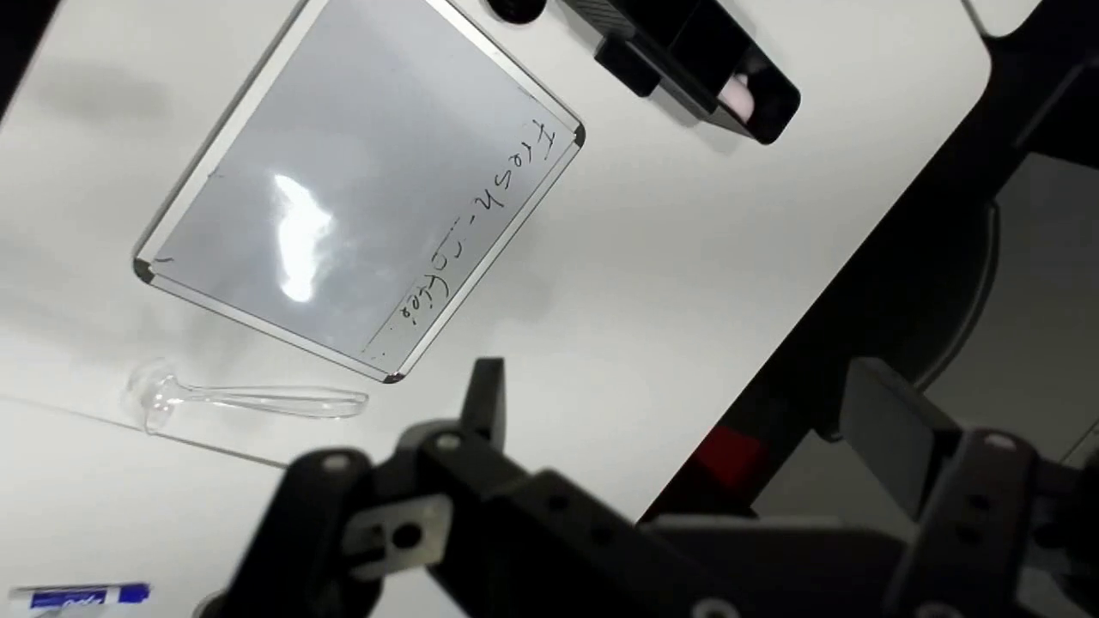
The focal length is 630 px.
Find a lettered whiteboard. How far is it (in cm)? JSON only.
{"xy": [361, 171], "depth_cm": 58.2}
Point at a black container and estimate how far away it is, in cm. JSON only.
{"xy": [683, 75], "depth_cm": 56.7}
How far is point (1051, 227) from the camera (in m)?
1.948
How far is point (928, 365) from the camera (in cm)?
103.2
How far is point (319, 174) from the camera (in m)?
0.569
